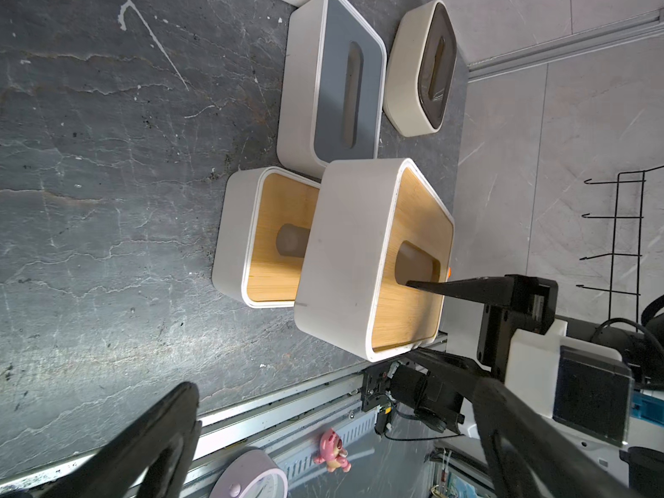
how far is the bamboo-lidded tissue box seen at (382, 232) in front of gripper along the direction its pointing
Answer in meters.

0.085 meters

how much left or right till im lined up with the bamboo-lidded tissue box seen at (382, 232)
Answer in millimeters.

26 millimeters right

